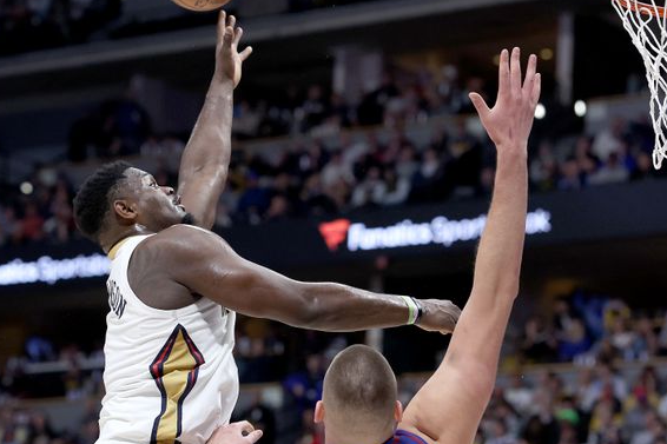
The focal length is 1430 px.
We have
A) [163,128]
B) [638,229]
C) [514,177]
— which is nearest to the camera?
[514,177]

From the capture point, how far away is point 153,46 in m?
21.8

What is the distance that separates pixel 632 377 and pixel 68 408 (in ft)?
25.0

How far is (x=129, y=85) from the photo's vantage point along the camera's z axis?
915 inches

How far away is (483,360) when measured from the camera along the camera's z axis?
3154 mm

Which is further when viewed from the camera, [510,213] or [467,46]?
[467,46]

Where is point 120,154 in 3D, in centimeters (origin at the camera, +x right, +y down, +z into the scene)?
(-316, -100, 2121)

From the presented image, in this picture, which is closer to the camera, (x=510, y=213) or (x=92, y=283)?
(x=510, y=213)

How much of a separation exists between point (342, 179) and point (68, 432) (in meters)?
4.66

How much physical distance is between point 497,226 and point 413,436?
20.4 inches

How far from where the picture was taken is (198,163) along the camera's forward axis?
220 inches

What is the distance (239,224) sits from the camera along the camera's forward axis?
1834 centimetres

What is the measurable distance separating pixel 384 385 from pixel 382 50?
18.3 metres

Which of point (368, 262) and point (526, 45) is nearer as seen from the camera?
point (368, 262)

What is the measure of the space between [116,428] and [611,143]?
12858mm

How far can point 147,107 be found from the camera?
22781 millimetres

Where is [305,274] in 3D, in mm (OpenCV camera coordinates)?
(-361, 691, 18652)

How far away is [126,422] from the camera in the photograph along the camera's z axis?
4.43 meters

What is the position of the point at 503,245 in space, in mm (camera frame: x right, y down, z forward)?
(371, 51, 3124)

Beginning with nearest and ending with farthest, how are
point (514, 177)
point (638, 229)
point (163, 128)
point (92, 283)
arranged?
point (514, 177)
point (638, 229)
point (92, 283)
point (163, 128)

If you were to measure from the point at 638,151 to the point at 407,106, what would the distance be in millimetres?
4176

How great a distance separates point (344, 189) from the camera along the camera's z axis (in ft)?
59.4

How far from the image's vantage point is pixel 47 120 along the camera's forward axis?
2432 centimetres
